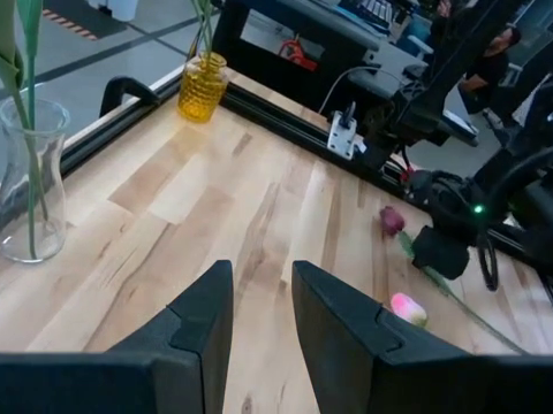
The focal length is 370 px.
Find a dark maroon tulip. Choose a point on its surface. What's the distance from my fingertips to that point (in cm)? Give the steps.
Where the fingertips would meet: at (265, 275), depth ≈ 11.0 cm
Dark maroon tulip: at (391, 219), depth ≈ 59.0 cm
Forward = object depth - fingertip depth = 59.0 - 11.0 = 48.0 cm
Right of the fingertips ≈ 24.4 cm
Down from the fingertips ≈ -0.5 cm
Total distance = √(forward² + right² + down²) = √(48.0² + 24.4² + (-0.5)²) = 53.8 cm
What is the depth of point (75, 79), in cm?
214.9
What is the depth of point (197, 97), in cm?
59.0
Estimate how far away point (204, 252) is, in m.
0.420
